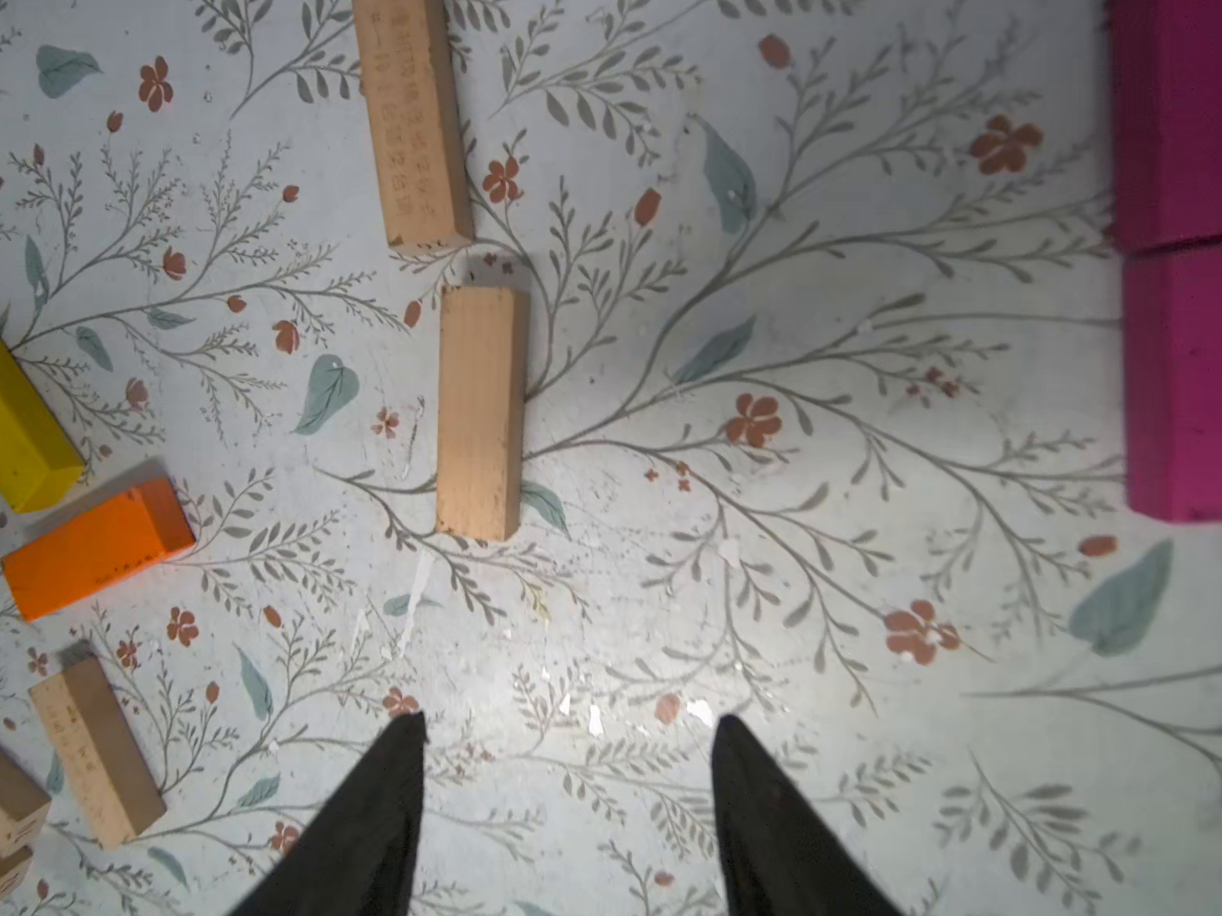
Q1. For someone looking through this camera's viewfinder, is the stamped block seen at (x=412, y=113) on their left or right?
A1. left

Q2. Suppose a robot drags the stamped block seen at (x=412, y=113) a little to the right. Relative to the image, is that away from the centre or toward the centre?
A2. toward the centre

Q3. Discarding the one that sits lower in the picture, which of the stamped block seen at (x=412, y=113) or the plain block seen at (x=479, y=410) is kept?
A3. the stamped block

